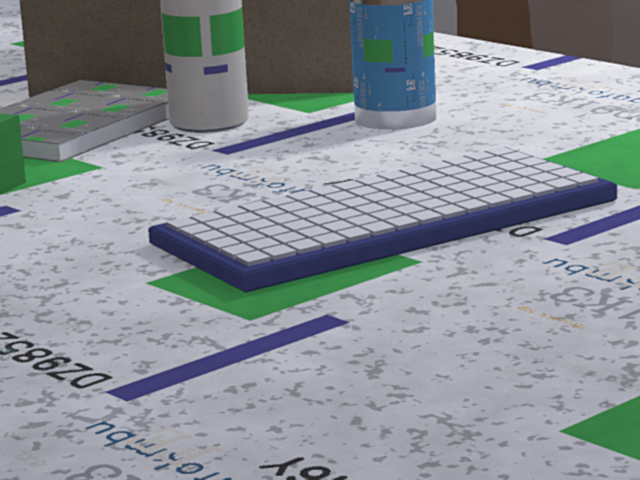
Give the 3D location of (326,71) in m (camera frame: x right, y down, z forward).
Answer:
(0.006, -0.147, 1.742)

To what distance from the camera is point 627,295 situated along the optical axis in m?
1.214

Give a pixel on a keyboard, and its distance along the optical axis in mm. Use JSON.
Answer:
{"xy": [377, 217], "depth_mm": 1336}

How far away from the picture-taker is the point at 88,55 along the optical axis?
1.770m

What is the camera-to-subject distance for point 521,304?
1208 millimetres

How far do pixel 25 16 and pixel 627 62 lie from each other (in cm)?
62.9

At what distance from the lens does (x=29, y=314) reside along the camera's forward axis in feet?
4.058

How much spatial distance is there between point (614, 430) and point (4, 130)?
634 millimetres

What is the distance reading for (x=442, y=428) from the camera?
103.6 cm

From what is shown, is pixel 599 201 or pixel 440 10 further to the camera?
pixel 440 10

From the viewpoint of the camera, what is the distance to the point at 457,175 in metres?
1.421

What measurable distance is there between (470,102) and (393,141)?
0.133 m

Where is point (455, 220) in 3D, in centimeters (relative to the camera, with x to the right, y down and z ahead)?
(9.0, -1.3, 132.9)

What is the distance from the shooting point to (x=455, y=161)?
145.6 centimetres

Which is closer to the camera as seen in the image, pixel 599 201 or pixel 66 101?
pixel 599 201

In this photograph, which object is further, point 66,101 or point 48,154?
point 66,101

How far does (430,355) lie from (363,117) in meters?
0.520

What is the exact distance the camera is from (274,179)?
58.92 inches
